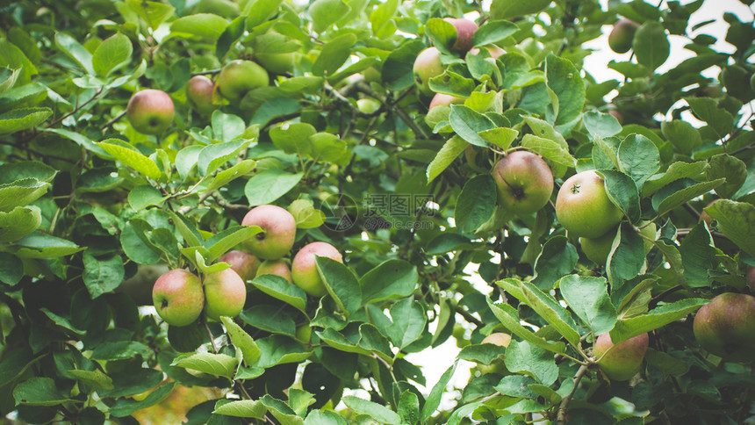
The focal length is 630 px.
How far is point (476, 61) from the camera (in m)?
0.850
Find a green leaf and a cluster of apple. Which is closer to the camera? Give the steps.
Green leaf: pixel (655, 319), depth: about 57.8 cm
Cluster of apple: pixel (243, 270), depth: about 86.2 cm
Depths: 57.8 < 86.2
Closer: green leaf
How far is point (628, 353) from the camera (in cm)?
66.8
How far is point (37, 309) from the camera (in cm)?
84.8
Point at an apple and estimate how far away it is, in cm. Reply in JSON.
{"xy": [586, 205], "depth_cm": 66.4}
